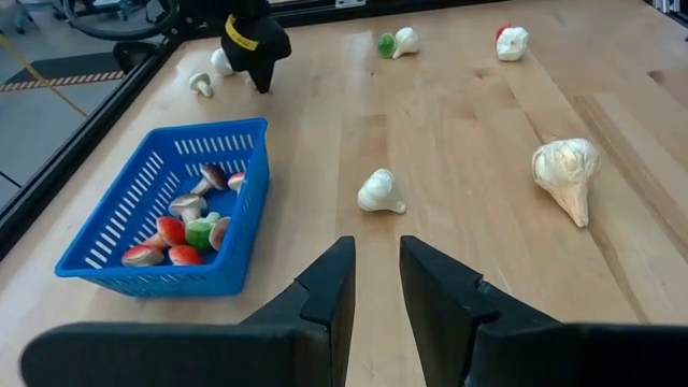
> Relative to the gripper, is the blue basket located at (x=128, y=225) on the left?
Yes.
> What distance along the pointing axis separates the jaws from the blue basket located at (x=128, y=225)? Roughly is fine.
About 15 centimeters.
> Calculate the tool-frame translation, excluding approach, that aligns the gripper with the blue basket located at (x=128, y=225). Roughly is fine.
Left 18 centimeters, down 6 centimeters.
